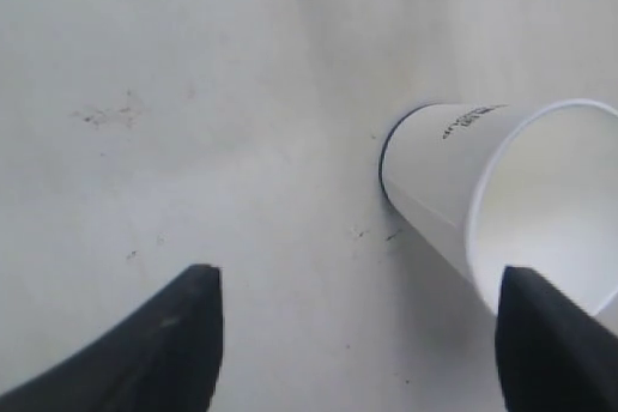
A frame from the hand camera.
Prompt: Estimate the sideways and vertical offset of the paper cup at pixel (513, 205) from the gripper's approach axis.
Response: 65 mm right, 39 mm down

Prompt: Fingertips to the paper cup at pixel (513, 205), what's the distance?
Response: 149 mm

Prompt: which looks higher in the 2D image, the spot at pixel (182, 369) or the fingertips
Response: the fingertips

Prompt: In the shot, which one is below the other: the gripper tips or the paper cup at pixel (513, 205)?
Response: the gripper tips

